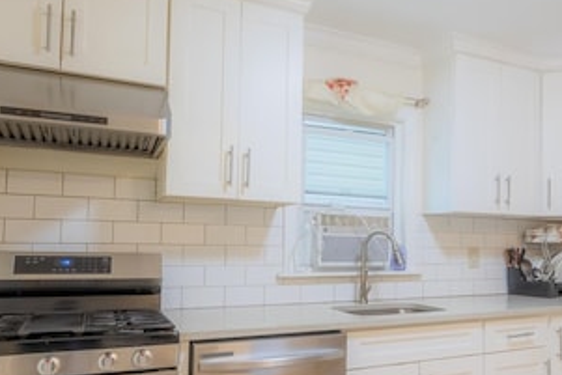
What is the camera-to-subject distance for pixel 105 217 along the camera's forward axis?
231 centimetres

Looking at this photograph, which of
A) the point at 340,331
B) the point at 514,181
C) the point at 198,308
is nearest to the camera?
the point at 340,331

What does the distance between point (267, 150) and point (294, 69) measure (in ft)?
1.35

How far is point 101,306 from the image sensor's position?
2.15 metres

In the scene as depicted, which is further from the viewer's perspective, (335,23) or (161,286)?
(335,23)

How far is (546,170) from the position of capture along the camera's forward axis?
2.90 m

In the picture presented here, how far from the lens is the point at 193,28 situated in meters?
2.25

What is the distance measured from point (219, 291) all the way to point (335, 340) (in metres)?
0.72

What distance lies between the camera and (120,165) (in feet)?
7.67

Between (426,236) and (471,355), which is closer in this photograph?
(471,355)

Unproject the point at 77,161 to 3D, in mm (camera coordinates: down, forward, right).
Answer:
(-99, 2279, -839)

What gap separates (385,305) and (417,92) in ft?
4.32

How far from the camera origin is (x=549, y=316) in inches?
94.0

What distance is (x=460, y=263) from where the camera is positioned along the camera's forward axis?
2.99 m

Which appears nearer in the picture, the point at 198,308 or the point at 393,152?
the point at 198,308

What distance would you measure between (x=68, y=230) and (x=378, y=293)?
5.22 ft

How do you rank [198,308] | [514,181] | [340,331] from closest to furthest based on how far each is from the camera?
[340,331], [198,308], [514,181]

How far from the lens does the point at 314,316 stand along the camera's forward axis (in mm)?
2159

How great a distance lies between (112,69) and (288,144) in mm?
779

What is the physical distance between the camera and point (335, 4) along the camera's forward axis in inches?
98.9

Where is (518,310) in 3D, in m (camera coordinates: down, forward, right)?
(0.62, 2.30, 1.19)

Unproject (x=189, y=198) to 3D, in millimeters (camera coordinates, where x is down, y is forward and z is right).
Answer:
(59, 2275, -381)

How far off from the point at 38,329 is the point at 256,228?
44.1 inches
